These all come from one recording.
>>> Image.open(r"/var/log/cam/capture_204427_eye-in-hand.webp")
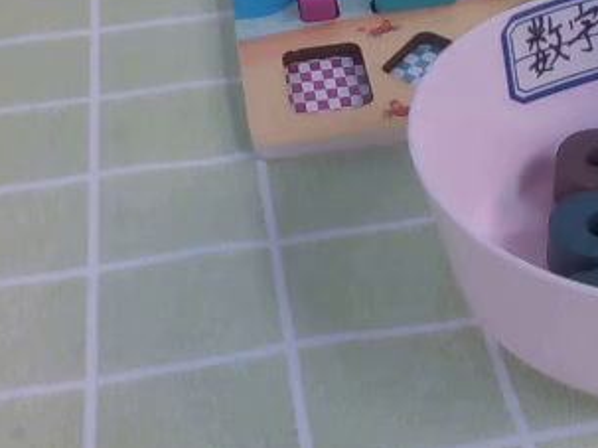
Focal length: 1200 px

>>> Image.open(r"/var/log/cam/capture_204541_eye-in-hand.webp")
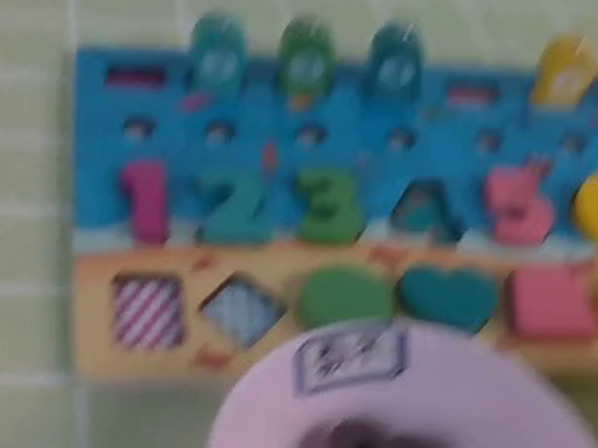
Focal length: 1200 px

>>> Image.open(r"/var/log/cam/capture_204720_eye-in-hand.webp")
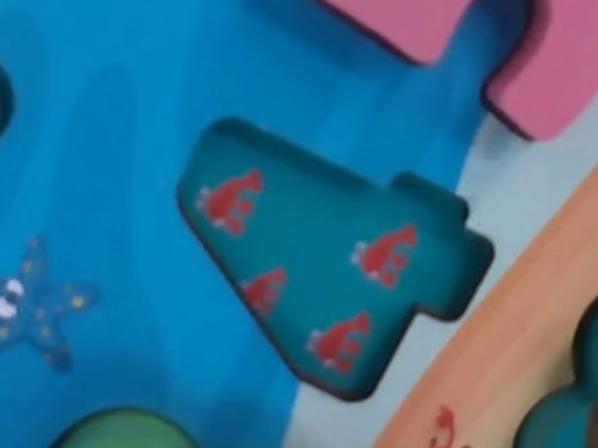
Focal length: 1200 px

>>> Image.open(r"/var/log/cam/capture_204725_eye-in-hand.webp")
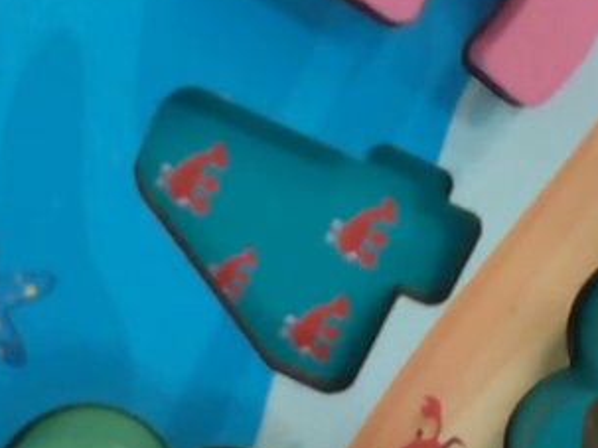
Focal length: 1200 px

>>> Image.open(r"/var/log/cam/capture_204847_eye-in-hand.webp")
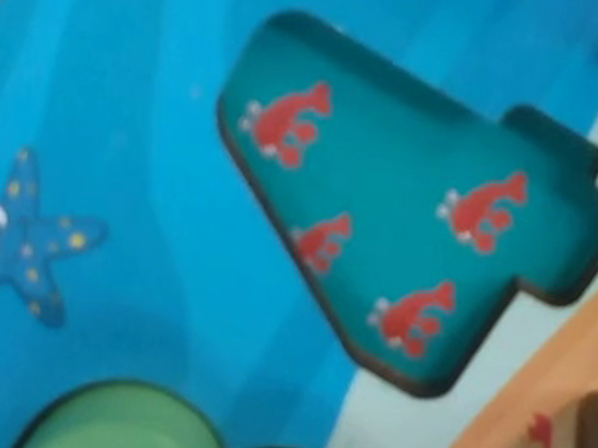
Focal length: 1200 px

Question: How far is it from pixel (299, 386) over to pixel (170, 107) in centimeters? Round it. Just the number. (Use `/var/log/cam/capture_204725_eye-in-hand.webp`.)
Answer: 3

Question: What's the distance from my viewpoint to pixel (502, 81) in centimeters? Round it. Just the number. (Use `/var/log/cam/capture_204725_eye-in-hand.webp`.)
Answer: 12

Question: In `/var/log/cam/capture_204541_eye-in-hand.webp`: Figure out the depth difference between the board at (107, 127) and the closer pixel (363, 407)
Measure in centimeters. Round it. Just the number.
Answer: 10

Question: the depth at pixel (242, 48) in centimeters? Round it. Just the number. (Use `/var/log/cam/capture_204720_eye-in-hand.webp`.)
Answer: 14

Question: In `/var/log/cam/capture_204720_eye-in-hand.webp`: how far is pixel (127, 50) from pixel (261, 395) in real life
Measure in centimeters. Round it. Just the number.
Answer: 4

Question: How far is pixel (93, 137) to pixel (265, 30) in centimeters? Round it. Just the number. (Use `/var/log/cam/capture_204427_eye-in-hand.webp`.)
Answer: 7

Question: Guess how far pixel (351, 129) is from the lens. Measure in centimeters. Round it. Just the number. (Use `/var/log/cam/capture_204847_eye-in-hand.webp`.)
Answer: 11

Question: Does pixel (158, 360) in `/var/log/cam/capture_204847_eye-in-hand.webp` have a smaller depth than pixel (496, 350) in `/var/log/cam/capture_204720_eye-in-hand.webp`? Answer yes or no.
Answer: yes

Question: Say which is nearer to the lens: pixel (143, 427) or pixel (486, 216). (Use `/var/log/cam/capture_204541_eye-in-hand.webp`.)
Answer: pixel (143, 427)

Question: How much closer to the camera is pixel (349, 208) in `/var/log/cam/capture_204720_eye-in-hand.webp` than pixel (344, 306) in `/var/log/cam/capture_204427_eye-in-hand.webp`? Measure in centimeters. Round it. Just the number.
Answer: 16

